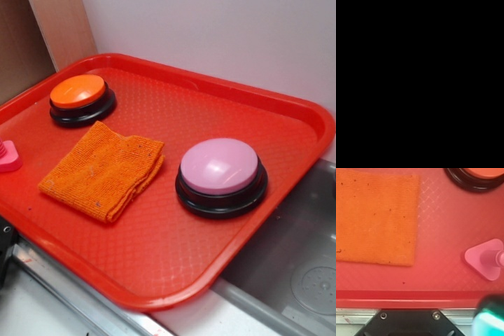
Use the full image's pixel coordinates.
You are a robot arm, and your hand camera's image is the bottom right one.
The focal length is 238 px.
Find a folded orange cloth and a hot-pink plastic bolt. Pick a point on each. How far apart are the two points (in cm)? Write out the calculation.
Folded orange cloth: pixel (373, 216), depth ≈ 27.0 cm
Hot-pink plastic bolt: pixel (490, 259), depth ≈ 26.6 cm
Difference in the image plane ≈ 14.1 cm
Depth difference = 27.0 - 26.6 = 0.4 cm
Distance = sqrt(difference in the image plane^2 + depth difference^2) = sqrt(14.1^2 + 0.4^2) = 14.1 cm
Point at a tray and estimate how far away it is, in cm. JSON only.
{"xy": [386, 287], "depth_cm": 27.8}
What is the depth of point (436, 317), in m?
0.27
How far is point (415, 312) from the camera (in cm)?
26.9
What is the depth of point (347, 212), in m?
0.27
